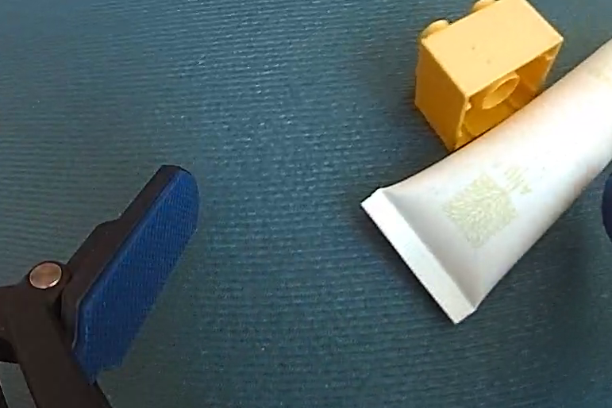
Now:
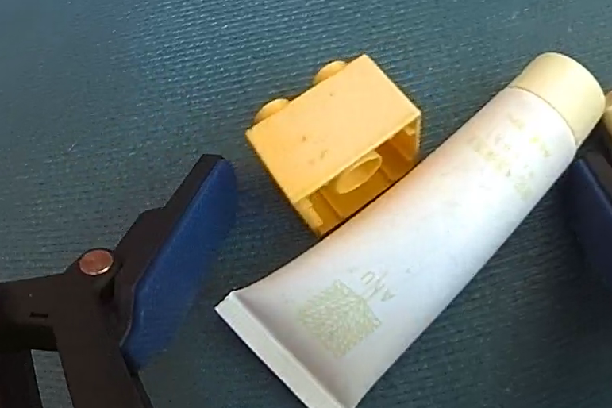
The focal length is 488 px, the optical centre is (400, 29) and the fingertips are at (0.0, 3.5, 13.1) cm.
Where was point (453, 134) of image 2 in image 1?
[575, 67]
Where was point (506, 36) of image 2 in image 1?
[599, 9]
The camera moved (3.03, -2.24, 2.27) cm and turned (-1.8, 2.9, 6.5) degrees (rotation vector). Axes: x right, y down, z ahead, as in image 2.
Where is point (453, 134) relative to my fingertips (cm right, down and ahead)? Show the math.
In image 1: (575, 67)
Lens distortion: small
Corrected for the turn = (575, 67) rotated by (1.8, -2.9, -6.5) degrees = (550, 33)
Disparity in y = 33 − 134 = -101 px
Pixels from centre = 33 − 29 = 4 px
Depth = (focal length × move down − pixels from centre × move ahead) ÷ disparity = (488 × (-2.24) − 4 × 2.27) ÷ (-101) = (-1093.12 − 9.08) ÷ (-101) = -1102.2 ÷ (-101) = 10.9 cm
Right of the camera = (x − centre x) × depth ÷ focal length = (453 − 400) × 10.9 ÷ 488 = 1.2 cm
Down from the camera = (y − centre y) × depth ÷ focal length = (134 − 29) × 10.9 ÷ 488 = 2.3 cm
From the fingertips = (right, down, depth) − fingertips = (1.2, 2.3, 10.9) − (0.0, 3.5, 13.1) = (1.2, -1.2, -2.2) cm
Between the fingers? maybe
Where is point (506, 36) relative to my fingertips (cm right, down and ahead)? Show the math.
In image 1: (599, 9)
Lens distortion: too large to triangulate
Depth by eye ≈ 14.6 cm
Right of the camera = (x − centre x) × depth ÷ focal length = (506 − 400) × 14.6 ÷ 488 = 3.2 cm
Down from the camera = (y − centre y) × depth ÷ focal length = (36 − 29) × 14.6 ÷ 488 = 0.2 cm
From the fingertips = (right, down, depth) − fingertips = (3.2, 0.2, 14.6) − (0.0, 3.5, 13.1) = (3.2, -3.3, 1.5) cm
Between the fingers? no
